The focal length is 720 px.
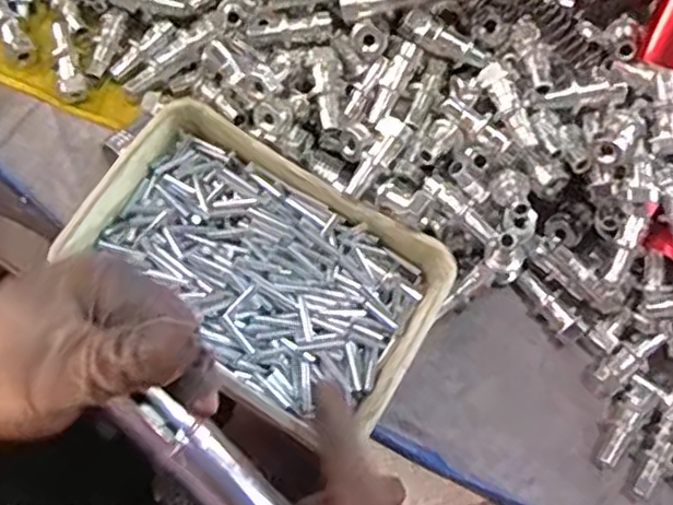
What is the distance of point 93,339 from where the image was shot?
26.7 centimetres

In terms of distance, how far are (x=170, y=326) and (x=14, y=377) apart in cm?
6.0

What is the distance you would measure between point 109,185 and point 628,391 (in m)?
0.333

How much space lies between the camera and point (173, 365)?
0.264 metres

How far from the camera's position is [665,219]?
0.423 metres

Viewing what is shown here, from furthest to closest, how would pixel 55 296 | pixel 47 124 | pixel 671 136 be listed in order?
pixel 47 124 → pixel 671 136 → pixel 55 296

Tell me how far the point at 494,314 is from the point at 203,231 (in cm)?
18.9

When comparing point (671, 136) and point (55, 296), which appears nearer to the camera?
point (55, 296)

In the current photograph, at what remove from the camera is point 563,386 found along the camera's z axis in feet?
1.492

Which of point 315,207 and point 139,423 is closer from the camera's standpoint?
point 139,423

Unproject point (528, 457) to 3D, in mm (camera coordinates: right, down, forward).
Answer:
(114, 121, 433)

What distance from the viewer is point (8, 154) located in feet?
1.477

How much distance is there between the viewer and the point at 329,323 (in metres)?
0.425

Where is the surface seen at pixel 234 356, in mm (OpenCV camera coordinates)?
(-58, 59, 411)

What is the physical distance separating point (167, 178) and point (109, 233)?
0.047 meters

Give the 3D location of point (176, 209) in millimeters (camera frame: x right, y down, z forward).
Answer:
(-95, -26, 429)

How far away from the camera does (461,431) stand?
0.431m

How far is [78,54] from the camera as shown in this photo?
0.466 metres

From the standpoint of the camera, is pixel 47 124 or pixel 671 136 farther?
pixel 47 124

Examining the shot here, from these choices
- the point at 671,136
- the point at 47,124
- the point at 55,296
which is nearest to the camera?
the point at 55,296

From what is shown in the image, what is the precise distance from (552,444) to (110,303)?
0.933 feet

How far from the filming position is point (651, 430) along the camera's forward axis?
1.447 feet

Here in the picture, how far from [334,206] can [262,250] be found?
0.166 ft
